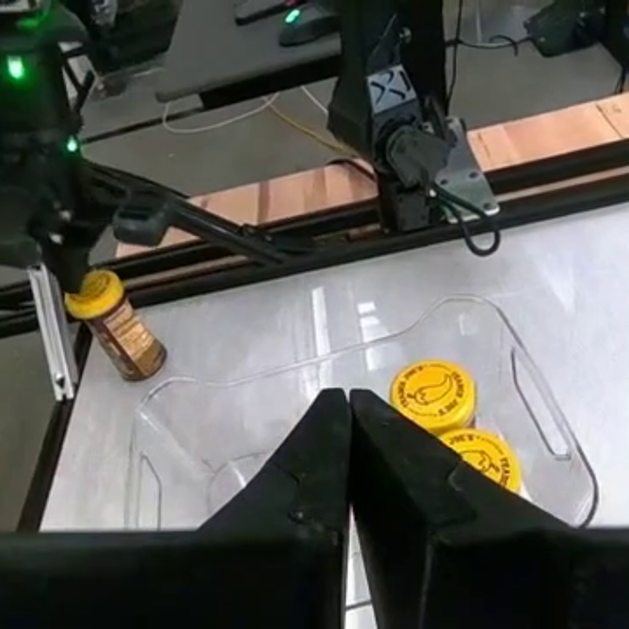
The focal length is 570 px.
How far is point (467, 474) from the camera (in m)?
0.071
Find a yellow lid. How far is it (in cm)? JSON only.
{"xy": [434, 395], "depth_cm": 32.8}
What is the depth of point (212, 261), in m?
0.626
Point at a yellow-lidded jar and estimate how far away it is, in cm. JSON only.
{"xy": [100, 306], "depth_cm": 47.7}
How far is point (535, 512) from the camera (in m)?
0.062
